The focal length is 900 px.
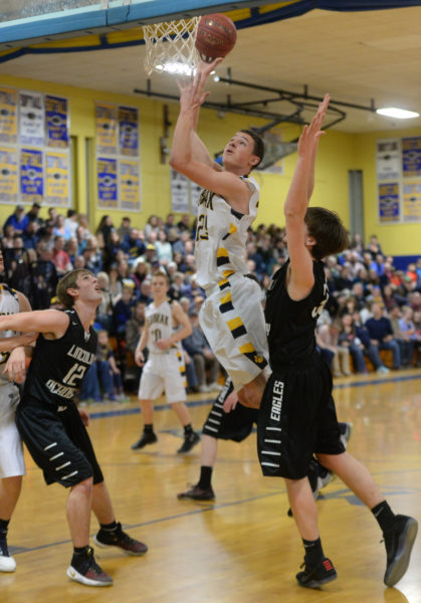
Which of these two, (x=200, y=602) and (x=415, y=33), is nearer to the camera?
(x=200, y=602)

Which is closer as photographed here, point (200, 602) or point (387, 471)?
point (200, 602)

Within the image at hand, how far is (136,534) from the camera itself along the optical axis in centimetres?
551

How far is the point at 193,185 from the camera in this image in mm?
20344

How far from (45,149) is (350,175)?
34.4ft

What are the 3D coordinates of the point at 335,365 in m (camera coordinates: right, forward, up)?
(2.31, 16.64, -1.18)

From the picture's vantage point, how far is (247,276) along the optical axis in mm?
5012

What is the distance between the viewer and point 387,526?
179 inches

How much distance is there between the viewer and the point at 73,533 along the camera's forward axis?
14.9 ft

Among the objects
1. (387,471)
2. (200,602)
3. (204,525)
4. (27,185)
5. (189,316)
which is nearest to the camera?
(200,602)

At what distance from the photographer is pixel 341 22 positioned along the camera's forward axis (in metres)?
13.8

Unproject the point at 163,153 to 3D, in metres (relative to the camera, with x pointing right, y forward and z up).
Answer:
(-1.05, 19.89, 3.28)

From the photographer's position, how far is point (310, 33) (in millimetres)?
14555

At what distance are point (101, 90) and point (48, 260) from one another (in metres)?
6.50

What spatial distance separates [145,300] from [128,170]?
19.9 feet

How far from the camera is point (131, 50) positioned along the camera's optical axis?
15250 millimetres

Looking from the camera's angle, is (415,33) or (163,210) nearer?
(415,33)

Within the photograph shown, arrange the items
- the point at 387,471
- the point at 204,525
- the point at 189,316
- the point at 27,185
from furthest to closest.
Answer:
the point at 27,185, the point at 189,316, the point at 387,471, the point at 204,525

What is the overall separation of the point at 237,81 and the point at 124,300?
19.6ft

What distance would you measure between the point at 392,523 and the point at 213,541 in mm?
1242

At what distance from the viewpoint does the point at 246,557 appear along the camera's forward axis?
4969 mm

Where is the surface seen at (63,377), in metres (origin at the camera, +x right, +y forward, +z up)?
(-0.77, 4.71, -0.40)

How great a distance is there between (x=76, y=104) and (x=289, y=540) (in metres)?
14.4
